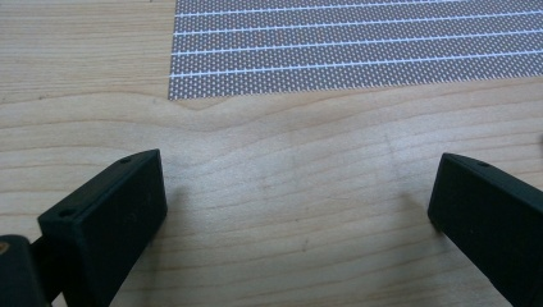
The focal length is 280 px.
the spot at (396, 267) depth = 9.2 centimetres
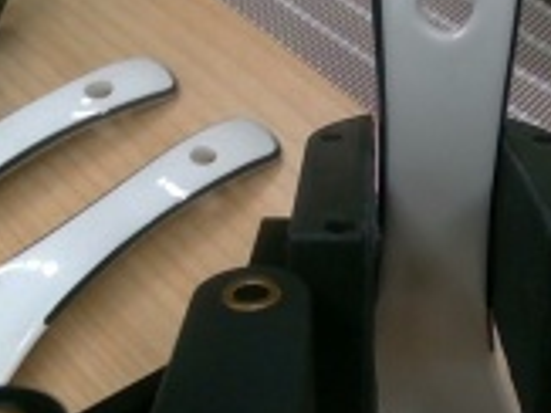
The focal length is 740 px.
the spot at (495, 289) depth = 9.3 centimetres
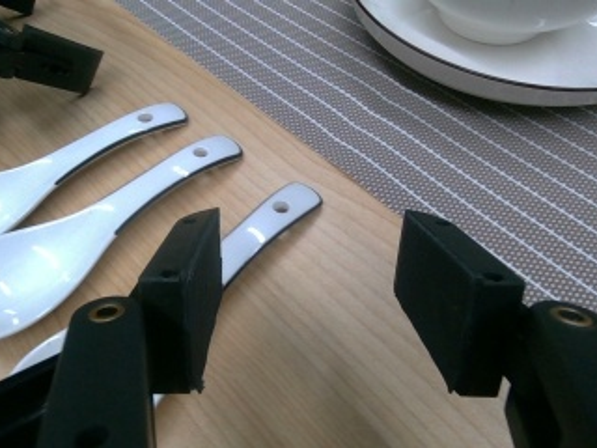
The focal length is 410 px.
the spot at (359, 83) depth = 21.7 centimetres
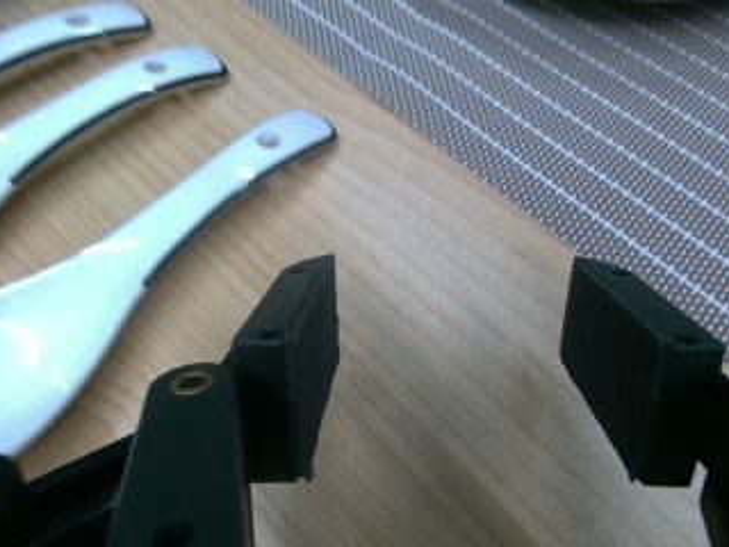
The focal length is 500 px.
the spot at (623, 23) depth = 16.6 centimetres
